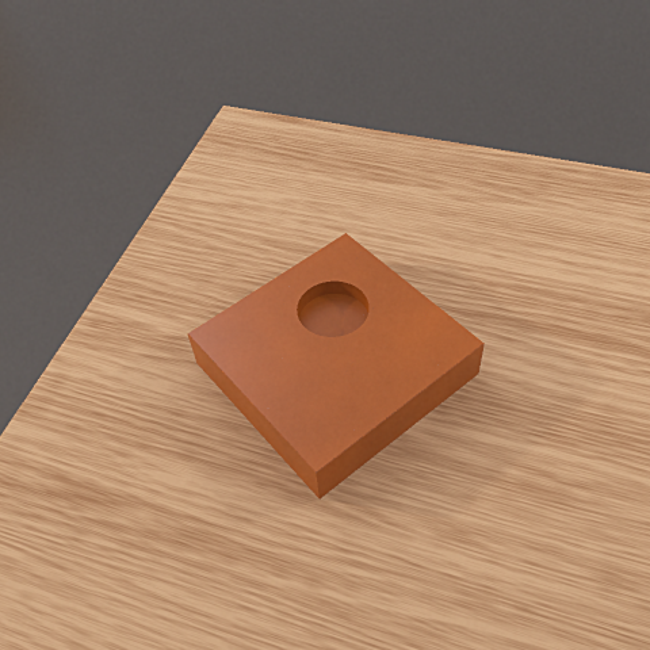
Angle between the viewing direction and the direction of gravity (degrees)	38
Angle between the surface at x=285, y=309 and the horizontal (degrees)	0
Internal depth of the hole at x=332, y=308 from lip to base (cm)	1.3
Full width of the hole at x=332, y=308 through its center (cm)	4.7
